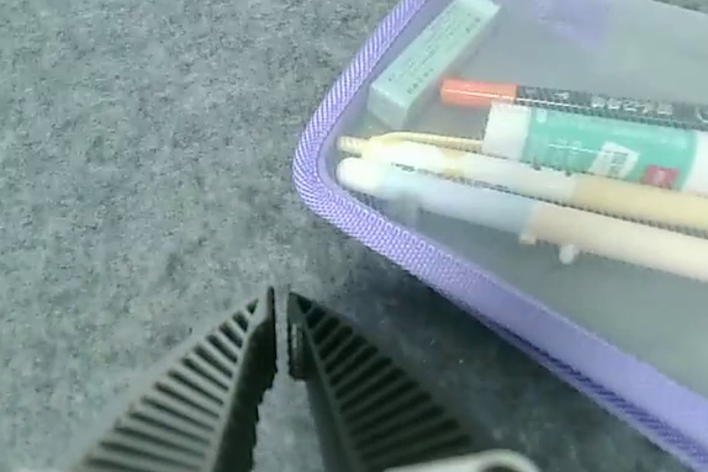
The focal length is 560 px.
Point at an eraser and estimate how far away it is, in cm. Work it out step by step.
Location: (433, 57)
Endpoints: (412, 42), (447, 69)
Span in pixels = sqrt((447 - 412)^2 + (69 - 42)^2) = 44 px
Actual span ≈ 1.8 cm
Depth = focal length * actual span / span in pixels = 560 * 1.8 / 44 = 22.9 cm
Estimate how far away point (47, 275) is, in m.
0.200
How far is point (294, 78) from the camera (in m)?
0.226
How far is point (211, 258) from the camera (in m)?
0.195
